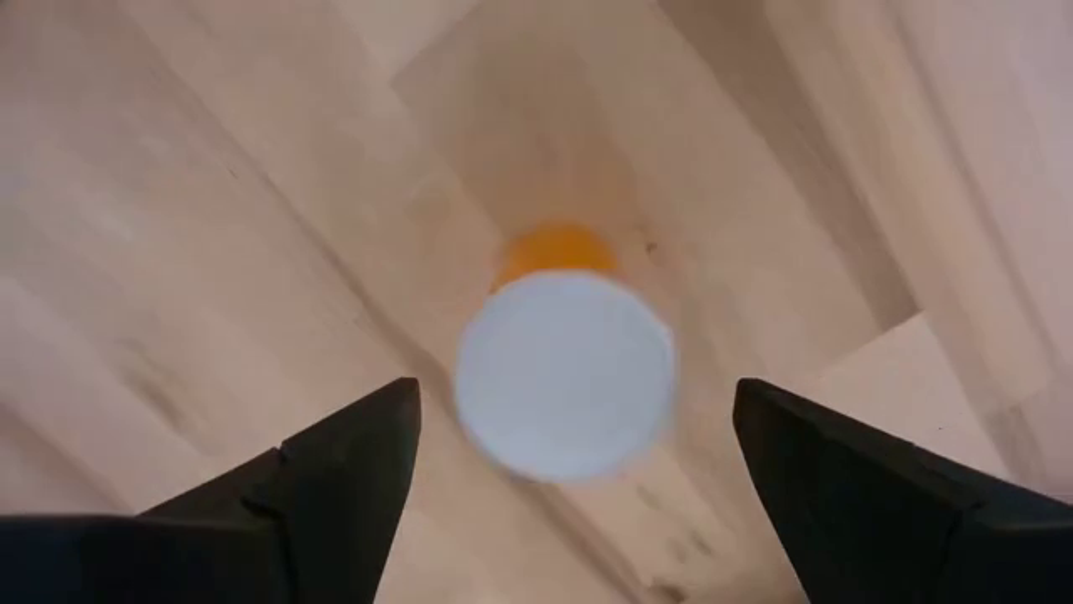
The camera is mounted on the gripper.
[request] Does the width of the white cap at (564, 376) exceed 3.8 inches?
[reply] no
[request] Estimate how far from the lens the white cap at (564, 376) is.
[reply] 4.1 inches
